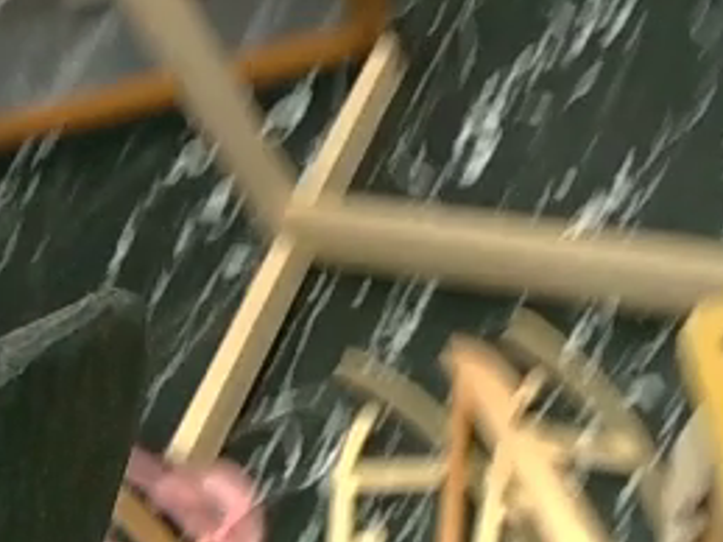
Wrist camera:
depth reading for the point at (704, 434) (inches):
17.6
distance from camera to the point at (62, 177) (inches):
28.4
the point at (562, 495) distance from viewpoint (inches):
18.6
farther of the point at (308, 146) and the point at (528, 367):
point at (308, 146)
